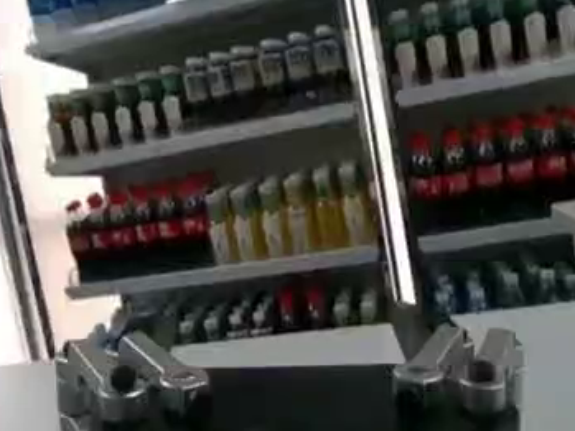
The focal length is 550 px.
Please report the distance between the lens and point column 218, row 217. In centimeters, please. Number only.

145.3

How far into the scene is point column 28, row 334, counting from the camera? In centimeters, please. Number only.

231.6

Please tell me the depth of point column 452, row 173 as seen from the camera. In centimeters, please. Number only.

131.9

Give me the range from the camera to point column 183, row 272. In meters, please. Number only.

1.445

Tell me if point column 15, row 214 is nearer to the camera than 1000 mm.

No.

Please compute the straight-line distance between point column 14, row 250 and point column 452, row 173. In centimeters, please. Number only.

185.4

